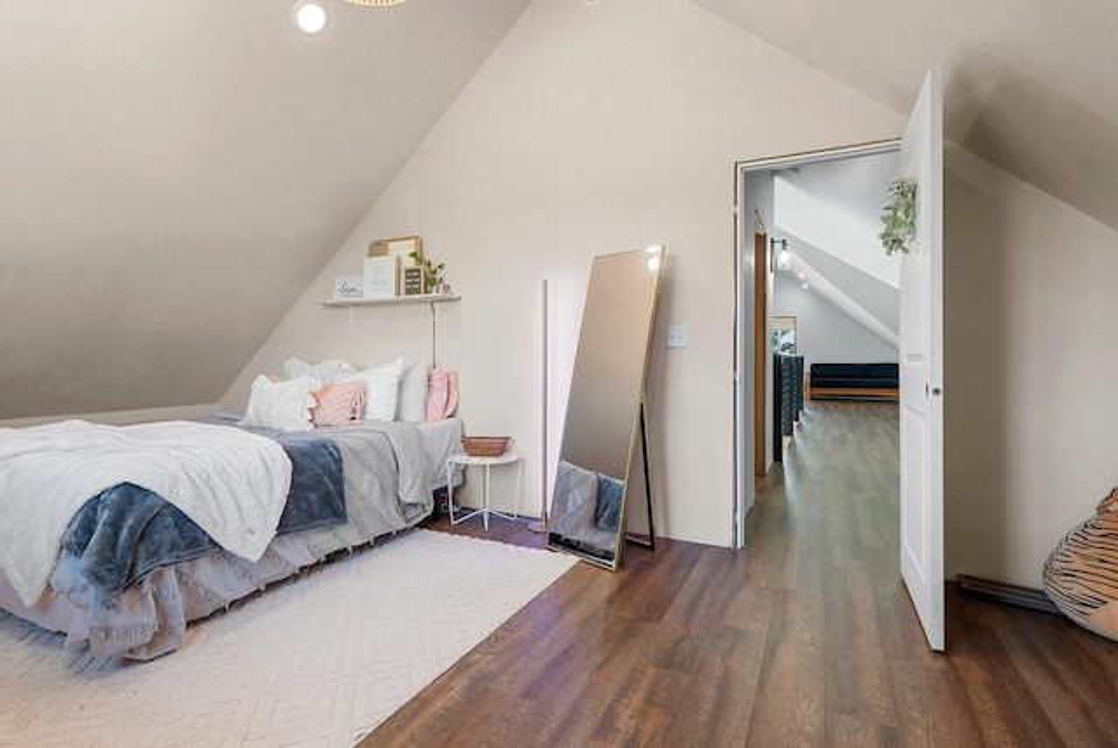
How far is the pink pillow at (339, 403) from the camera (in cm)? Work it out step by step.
Edges: (311, 408), (366, 408)
Actual size ≈ 33.6 cm
Size in pixels = 366 − 311 = 55 px
Focal length ≈ 560 px
Distance = focal length × actual size / size in pixels = 560 × 33.6 / 55 = 342.1 cm
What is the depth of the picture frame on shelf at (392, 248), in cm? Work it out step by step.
Edges: (366, 255), (423, 249)
Actual size ≈ 39.3 cm
Size in pixels = √((423 − 366)² + (255 − 249)²) = 57 px
Distance = focal length × actual size / size in pixels = 560 × 39.3 / 57 = 386.1 cm
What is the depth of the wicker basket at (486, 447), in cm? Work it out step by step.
Edges: (463, 446), (508, 446)
Actual size ≈ 27.4 cm
Size in pixels = 508 − 463 = 45 px
Distance = focal length × actual size / size in pixels = 560 × 27.4 / 45 = 341.0 cm
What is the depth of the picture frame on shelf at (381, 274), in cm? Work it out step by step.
Edges: (381, 255), (381, 299)
Actual size ≈ 30.6 cm
Size in pixels = 299 − 255 = 44 px
Distance = focal length × actual size / size in pixels = 560 × 30.6 / 44 = 389.5 cm
